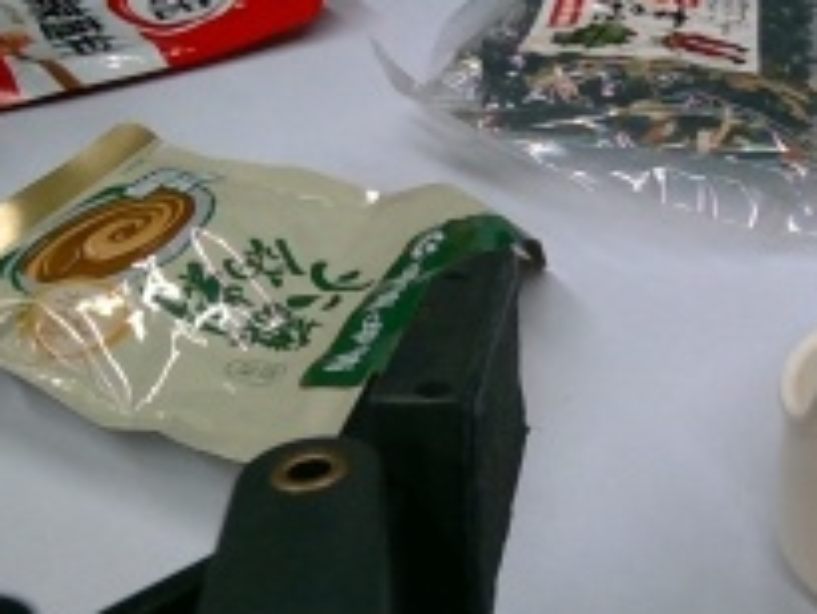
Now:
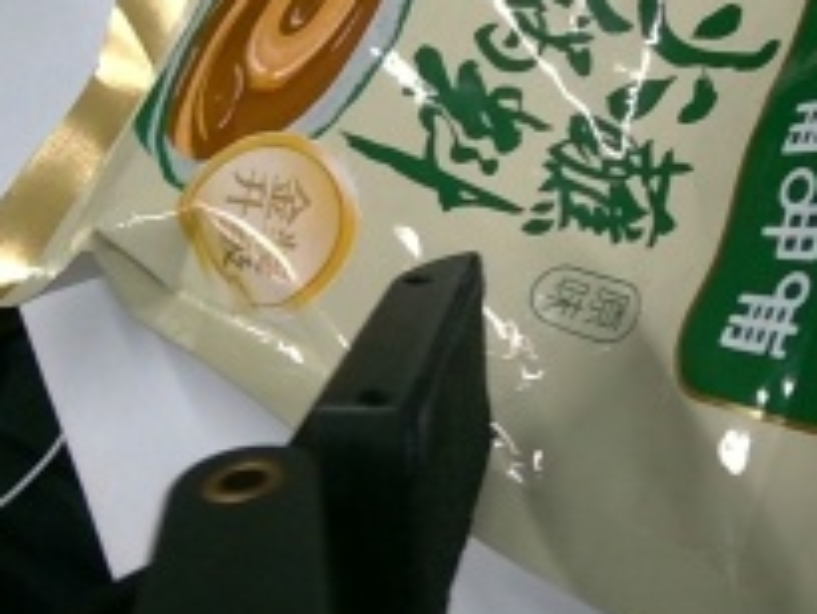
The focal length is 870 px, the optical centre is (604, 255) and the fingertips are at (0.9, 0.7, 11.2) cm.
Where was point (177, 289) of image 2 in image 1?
out of view
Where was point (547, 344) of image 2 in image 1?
[234, 385]
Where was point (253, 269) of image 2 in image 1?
[61, 336]
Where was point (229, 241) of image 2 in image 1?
[48, 322]
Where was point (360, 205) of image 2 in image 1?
[139, 319]
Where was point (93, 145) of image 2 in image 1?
out of view
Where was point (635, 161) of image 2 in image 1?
[295, 323]
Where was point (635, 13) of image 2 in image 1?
[308, 269]
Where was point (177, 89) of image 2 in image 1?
[31, 253]
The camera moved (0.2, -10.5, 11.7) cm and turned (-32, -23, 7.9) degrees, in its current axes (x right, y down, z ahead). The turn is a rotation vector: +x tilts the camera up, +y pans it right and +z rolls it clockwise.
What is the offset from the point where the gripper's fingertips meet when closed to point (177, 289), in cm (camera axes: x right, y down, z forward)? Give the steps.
In image 1: out of view, so can't triangulate
Depth by eye ≈ 13.3 cm
Right of the camera = (x - centre x) × depth / focal length = (177 - 604) × 13.3 / 870 = -6.5 cm
Down from the camera = (y - centre y) × depth / focal length = (289 - 255) × 13.3 / 870 = 0.5 cm
From the fingertips = (right, down, depth) - fingertips = (-6.5, 0.5, 13.3) - (0.9, 0.7, 11.2) = (-7.4, -0.2, 2.1) cm
Between the fingers? no
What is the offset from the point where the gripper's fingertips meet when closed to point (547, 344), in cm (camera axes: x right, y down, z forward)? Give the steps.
In image 1: (234, 385)
Lens distortion: small
Corrected for the turn = (234, 385) rotated by (32, 23, -7.9) degrees = (586, -92)
Parallax in y = -92 - 344 = -436 px
Pixels from centre = -92 - 255 = -347 px
Depth = (focal length × move down - pixels from centre × move ahead) / parallax = (870 × (-10.5) - (-347) × 11.7) / (-436) = (-9135 - (-4059.9)) / (-436) = -5075.1 / (-436) = 11.6 cm
Right of the camera = (x - centre x) × depth / focal length = (547 - 604) × 11.6 / 870 = -0.8 cm
Down from the camera = (y - centre y) × depth / focal length = (344 - 255) × 11.6 / 870 = 1.2 cm
From the fingertips = (right, down, depth) - fingertips = (-0.8, 1.2, 11.6) - (0.9, 0.7, 11.2) = (-1.7, 0.5, 0.4) cm
Between the fingers? yes
